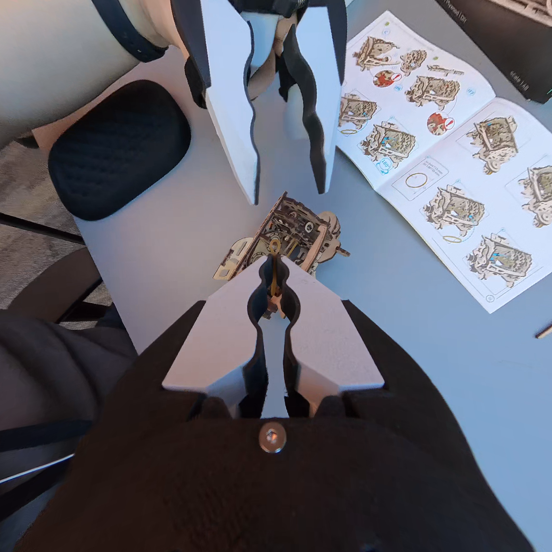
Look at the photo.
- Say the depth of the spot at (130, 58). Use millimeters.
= 220
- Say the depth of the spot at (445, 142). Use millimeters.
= 225
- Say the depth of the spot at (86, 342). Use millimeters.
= 290
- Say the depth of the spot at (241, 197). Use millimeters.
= 260
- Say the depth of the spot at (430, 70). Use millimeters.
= 233
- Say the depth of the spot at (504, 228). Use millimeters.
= 208
